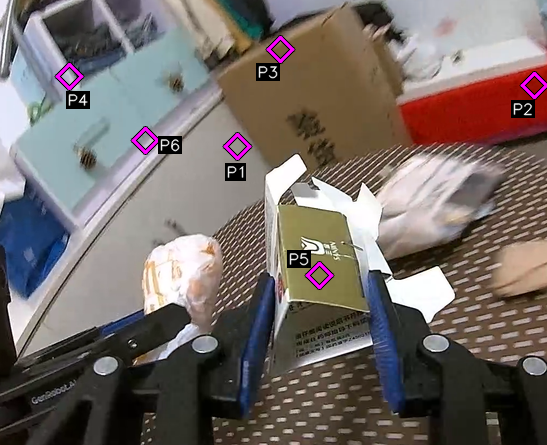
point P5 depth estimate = 10.3 centimetres
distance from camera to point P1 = 112.7 centimetres
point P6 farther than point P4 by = 20.5 centimetres
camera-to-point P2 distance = 90.5 centimetres
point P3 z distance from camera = 87.5 centimetres
